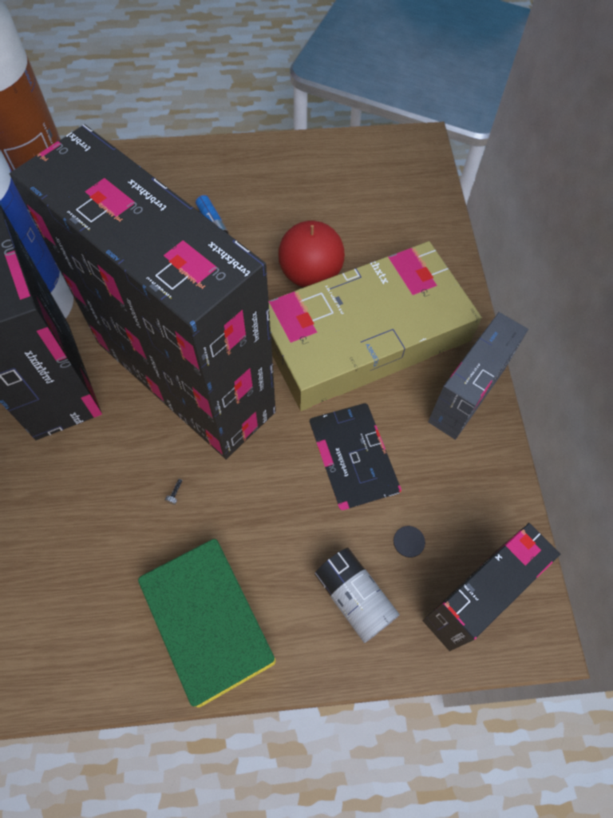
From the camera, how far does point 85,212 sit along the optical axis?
0.394 meters

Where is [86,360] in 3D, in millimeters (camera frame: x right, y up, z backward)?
(-197, 43, -584)

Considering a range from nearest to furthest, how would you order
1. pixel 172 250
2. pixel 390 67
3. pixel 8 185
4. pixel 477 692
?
pixel 172 250
pixel 8 185
pixel 477 692
pixel 390 67

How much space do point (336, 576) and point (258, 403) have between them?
0.146 metres

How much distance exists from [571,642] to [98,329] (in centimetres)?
44.7

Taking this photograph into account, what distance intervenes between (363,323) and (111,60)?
1860mm

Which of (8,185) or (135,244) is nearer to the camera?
(135,244)

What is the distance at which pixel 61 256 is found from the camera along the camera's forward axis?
46.2 cm

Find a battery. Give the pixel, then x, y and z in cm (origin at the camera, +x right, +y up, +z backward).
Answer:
[210, 212], at (-9.5, 19.4, -64.2)

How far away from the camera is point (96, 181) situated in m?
0.405

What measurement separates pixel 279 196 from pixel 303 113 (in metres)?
0.811

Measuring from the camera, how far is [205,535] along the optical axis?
0.516m

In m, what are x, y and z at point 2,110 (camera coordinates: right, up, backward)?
(-0.248, 0.243, -0.530)

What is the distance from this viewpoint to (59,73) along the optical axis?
6.435ft

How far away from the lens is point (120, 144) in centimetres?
70.0

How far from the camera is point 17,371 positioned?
461 mm

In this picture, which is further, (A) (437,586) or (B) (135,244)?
(A) (437,586)

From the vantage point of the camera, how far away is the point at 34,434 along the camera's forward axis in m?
0.539
